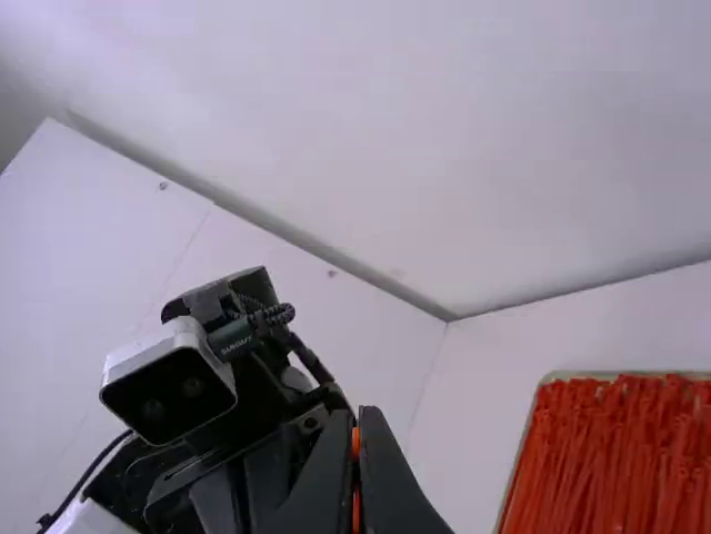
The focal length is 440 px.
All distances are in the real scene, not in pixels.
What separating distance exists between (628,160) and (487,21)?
0.656ft

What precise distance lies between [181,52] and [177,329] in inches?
21.40

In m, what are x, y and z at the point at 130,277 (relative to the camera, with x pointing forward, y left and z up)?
(0.869, 0.454, -0.011)

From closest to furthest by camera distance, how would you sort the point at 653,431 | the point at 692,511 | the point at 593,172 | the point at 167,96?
the point at 692,511, the point at 653,431, the point at 593,172, the point at 167,96

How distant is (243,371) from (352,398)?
2.506 feet

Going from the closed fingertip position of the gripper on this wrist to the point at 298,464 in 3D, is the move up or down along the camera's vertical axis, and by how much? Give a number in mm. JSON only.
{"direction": "down", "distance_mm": 47}

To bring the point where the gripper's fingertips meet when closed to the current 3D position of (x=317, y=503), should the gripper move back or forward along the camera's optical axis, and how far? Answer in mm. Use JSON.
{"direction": "back", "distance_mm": 37}

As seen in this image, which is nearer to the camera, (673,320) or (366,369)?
(673,320)

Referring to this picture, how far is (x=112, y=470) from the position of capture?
260 millimetres

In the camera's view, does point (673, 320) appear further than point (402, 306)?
No

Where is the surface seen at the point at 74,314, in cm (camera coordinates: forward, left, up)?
(82.6, 54.0, -8.0)

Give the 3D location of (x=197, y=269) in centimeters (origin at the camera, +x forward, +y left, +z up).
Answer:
(90.9, 33.4, 0.5)

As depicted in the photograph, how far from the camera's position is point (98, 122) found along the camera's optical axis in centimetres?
89.7

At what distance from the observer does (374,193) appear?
2.290 ft

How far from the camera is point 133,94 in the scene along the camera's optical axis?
2.414 feet

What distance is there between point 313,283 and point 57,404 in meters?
0.532

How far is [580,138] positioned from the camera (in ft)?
1.424

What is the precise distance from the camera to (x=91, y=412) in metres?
0.794

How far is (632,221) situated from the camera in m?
0.501

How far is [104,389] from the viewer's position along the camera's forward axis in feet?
0.536

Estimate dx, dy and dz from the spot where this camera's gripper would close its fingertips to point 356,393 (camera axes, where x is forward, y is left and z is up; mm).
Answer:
(842, 3, -225)

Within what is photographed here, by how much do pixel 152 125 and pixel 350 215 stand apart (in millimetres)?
403

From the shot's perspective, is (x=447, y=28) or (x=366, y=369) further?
(x=366, y=369)

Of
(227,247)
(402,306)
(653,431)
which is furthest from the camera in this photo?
(402,306)

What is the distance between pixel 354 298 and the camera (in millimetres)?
990

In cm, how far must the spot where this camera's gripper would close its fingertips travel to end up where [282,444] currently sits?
10.2

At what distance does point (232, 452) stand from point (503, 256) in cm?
58.9
